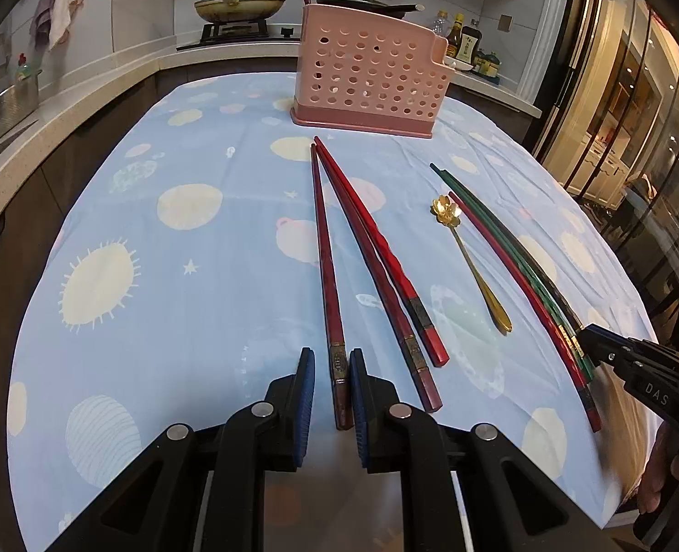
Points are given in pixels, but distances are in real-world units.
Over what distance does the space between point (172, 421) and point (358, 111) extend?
327 mm

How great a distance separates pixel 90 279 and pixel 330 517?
184 millimetres

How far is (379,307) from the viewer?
14.9cm

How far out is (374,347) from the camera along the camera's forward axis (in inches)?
5.28

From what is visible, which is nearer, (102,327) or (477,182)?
(102,327)

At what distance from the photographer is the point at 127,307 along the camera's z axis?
0.12 meters

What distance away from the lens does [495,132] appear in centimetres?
46.1

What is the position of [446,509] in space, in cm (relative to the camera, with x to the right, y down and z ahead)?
(2.2, 4.7, 3.9)

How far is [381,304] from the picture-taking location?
0.15 m

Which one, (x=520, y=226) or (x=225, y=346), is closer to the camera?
(x=225, y=346)

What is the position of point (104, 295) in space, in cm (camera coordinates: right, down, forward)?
(-13.6, 1.0, 12.1)

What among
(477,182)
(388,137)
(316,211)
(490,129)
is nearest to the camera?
(316,211)

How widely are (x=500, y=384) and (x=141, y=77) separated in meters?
0.79

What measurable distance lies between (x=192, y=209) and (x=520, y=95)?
4.218ft

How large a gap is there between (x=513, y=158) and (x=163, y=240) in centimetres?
49.0

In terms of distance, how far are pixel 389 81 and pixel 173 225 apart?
264mm

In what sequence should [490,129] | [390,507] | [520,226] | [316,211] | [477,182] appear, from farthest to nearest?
[490,129] > [477,182] > [520,226] > [316,211] > [390,507]

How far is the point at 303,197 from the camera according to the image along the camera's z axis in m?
0.20

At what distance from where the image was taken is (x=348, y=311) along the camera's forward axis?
144 millimetres

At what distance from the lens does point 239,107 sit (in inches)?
11.88

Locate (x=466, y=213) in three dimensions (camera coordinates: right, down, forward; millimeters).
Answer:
(111, -55, 224)

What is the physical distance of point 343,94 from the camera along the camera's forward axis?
26.3 centimetres
